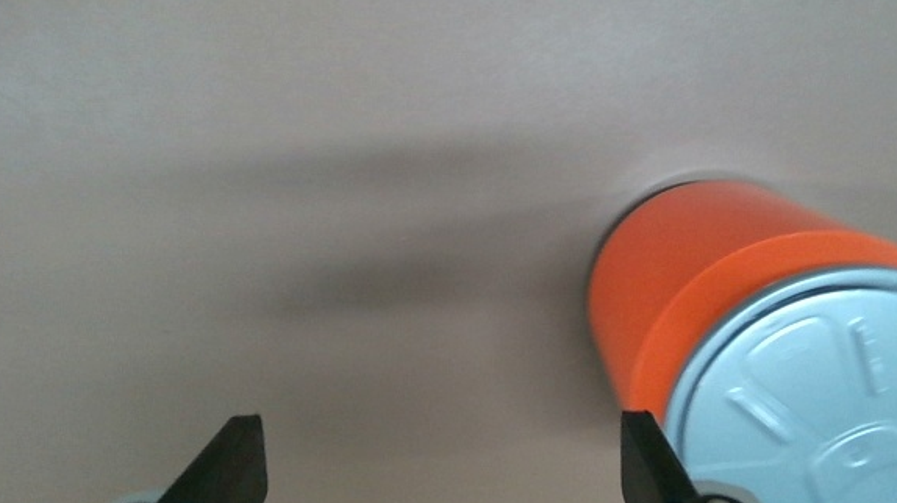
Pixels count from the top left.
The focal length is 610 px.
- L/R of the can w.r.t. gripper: right
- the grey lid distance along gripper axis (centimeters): 10
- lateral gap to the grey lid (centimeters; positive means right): +17
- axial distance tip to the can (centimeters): 10
